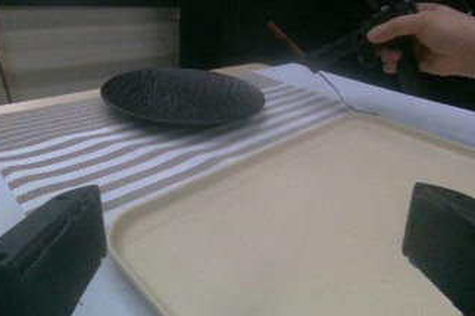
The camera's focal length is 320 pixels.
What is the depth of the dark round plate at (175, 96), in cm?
39.9
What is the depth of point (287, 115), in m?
0.434
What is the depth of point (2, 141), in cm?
31.4
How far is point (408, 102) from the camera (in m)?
0.532
